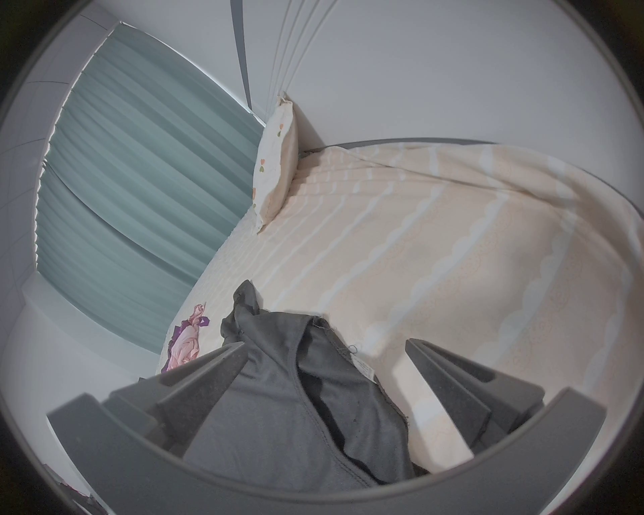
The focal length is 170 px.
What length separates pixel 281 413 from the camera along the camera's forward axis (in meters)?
0.153

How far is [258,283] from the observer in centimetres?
36.8

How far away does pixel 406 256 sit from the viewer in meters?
0.174

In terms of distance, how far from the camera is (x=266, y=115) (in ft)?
2.300

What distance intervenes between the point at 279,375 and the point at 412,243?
0.715ft

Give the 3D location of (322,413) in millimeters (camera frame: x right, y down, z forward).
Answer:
(1, 144, 129)

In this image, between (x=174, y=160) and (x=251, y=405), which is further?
(x=174, y=160)

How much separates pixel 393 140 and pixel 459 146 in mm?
140

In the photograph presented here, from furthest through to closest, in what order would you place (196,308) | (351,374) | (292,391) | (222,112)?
(222,112), (196,308), (292,391), (351,374)

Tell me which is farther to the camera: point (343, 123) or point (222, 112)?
point (222, 112)

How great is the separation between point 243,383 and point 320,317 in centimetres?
17.5

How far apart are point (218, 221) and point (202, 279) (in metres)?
0.598

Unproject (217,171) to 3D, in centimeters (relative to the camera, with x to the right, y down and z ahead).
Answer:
(-84.8, -70.3, 120.5)

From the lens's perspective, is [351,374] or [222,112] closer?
[351,374]

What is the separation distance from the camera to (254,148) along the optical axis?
48.78 inches

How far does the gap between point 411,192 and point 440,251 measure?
0.109 metres

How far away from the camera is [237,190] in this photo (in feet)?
4.413

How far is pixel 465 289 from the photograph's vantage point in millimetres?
115

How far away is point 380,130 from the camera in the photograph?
0.268 meters

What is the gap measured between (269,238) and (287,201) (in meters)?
0.158

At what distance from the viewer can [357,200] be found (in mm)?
292

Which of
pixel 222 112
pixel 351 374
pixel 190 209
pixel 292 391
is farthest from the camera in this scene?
pixel 190 209

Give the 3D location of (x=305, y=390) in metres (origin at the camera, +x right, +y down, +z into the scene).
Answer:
(-0.016, 0.136, 0.153)
